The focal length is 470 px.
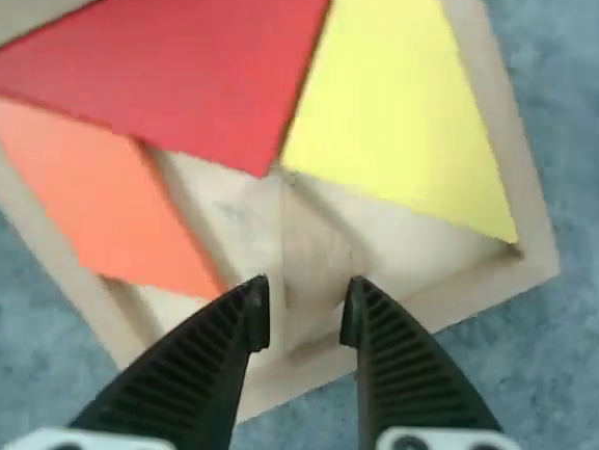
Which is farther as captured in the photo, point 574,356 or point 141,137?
point 574,356

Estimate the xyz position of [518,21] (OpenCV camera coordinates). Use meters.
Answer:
(0.055, -0.051, 0.116)

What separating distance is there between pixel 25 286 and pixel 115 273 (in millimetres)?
28

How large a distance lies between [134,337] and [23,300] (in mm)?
31

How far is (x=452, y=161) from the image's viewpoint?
0.115 meters

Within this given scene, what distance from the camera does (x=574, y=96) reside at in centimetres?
12.4

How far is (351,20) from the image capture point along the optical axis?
10.2 centimetres

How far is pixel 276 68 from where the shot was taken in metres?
0.103

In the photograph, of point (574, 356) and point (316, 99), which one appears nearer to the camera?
point (316, 99)

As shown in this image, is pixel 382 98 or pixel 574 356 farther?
pixel 574 356

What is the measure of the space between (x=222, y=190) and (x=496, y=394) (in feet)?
0.359

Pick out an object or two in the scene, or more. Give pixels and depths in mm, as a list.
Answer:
- red triangle [192,61]: 101 mm
- yellow triangle [399,104]: 109 mm

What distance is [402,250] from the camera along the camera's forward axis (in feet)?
0.426

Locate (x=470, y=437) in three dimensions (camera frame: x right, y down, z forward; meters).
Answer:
(0.027, 0.034, 0.075)

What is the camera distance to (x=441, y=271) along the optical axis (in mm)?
133

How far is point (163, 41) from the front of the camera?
99 millimetres

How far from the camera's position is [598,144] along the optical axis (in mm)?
128
